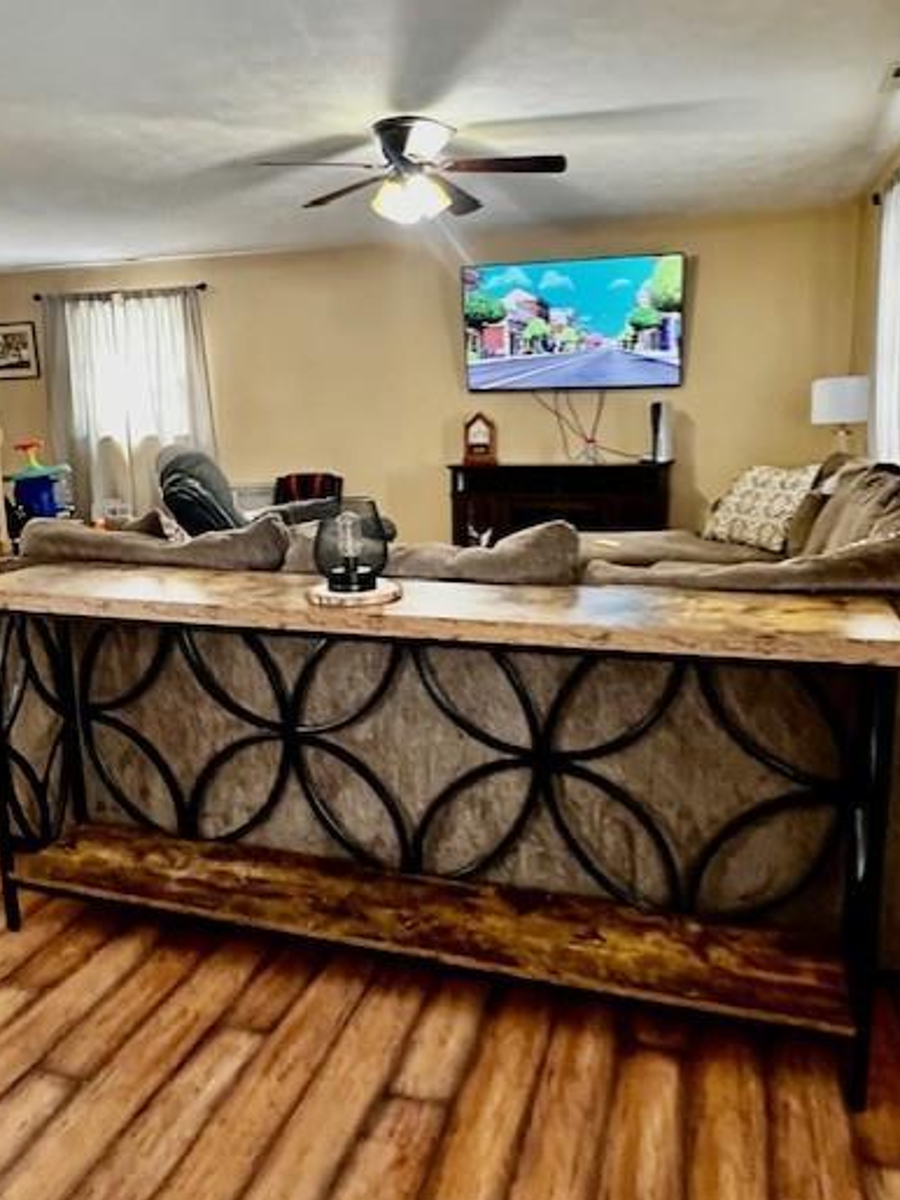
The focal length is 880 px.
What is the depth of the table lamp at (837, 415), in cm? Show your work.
Edge pixels: (841, 375), (841, 453)
Actual span ≈ 38.3 cm
Span in the image = 453 - 375 = 78 px
Distance = focal length × actual span / span in the image = 880 × 38.3 / 78 = 432.1 cm
